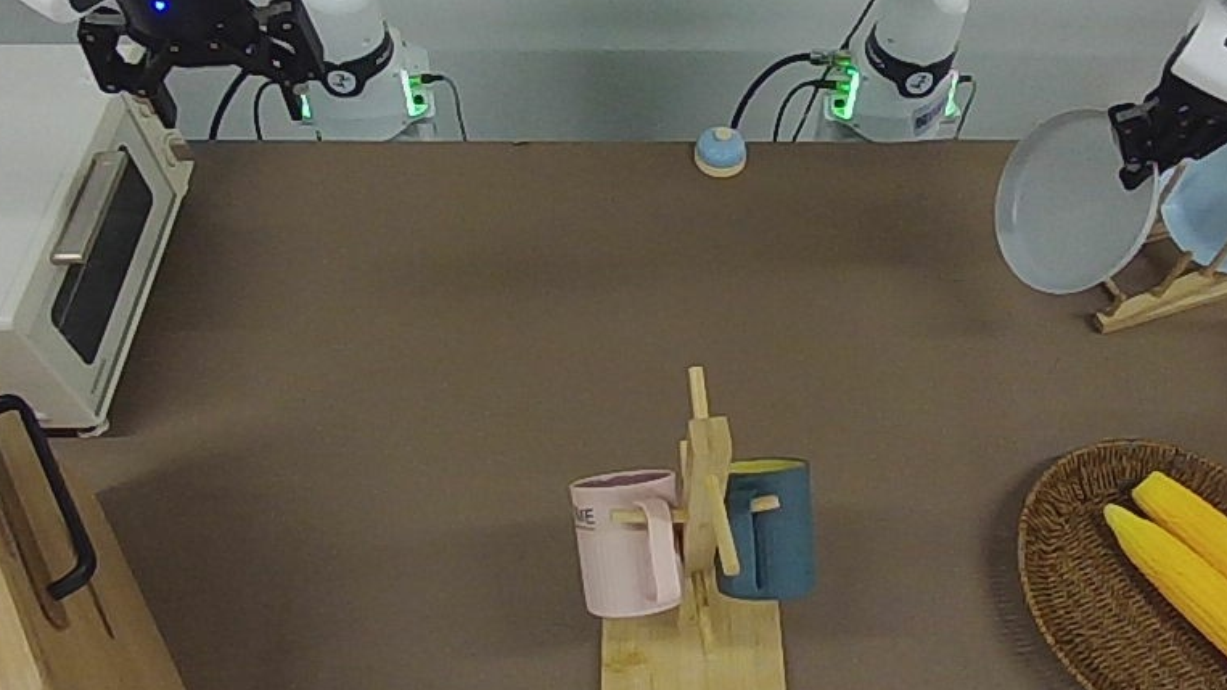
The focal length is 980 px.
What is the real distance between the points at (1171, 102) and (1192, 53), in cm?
10.0
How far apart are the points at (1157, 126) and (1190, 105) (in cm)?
4.5
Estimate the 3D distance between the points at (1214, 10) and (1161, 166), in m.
0.191
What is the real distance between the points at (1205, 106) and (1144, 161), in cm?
9.2
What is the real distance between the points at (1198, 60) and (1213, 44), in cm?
1.7
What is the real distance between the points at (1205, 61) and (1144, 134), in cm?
15.9
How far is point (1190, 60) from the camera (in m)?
0.739
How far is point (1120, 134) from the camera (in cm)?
85.5
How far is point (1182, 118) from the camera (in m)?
0.844
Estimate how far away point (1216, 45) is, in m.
0.739
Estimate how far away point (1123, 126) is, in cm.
85.1
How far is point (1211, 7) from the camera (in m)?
0.751
